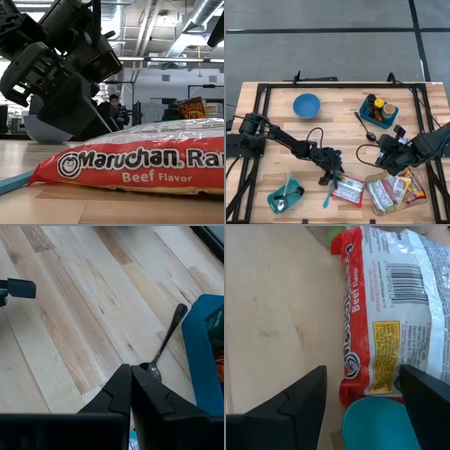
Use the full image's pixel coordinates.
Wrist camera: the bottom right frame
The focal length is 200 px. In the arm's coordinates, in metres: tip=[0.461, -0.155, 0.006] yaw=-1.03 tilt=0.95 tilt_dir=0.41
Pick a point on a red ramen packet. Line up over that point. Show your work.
Red ramen packet: at (421, 319)
Where the gripper would land: (366, 375)
Gap right in the picture: about 0.023 m
Gap up in the picture: about 0.021 m
Picture right, in the arm's axes = (cos(yaw), sin(yaw)) = (cos(-1.03), sin(-1.03)) = (0.515, -0.857)
Picture up, in the arm's axes = (-sin(yaw), cos(yaw)) = (0.857, 0.515)
Move = gap right * picture right + gap up * picture up = 0.023 * (0.515, -0.857) + 0.021 * (0.857, 0.515) = (0.030, -0.009) m
New position = tip + move = (0.461, -0.155) + (0.030, -0.009) = (0.491, -0.164) m
Length of the move = sqrt(0.030^2 + (-0.009)^2) = 0.031 m
Lined up already (within 0.02 m)? 0.031 >= 0.02, so no
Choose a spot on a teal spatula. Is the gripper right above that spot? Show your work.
Teal spatula: at (381, 425)
Where the gripper would land: (366, 375)
Gap right in the picture: about 0.006 m
Gap up in the picture: about -0.026 m
Picture right, in the arm's axes = (cos(yaw), sin(yaw)) = (cos(-1.03), sin(-1.03)) = (0.515, -0.857)
Picture up, in the arm's axes = (-sin(yaw), cos(yaw)) = (0.857, 0.515)
Move = gap right * picture right + gap up * picture up = 0.006 * (0.515, -0.857) + (-0.026) * (0.857, 0.515) = (-0.019, -0.019) m
New position = tip + move = (0.461, -0.155) + (-0.019, -0.019) = (0.442, -0.174) m
Length of the move = sqrt((-0.019)^2 + (-0.019)^2) = 0.027 m
Lined up (within 0.02 m)? 0.027 >= 0.02, so no
